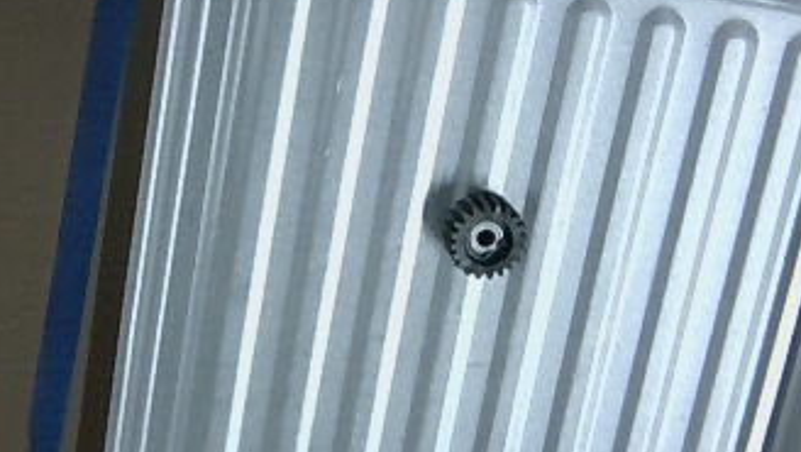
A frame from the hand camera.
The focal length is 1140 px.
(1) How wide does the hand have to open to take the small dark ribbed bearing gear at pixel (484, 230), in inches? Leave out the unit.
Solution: 0.9
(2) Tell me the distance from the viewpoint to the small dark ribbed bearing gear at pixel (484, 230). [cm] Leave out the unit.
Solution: 30.9
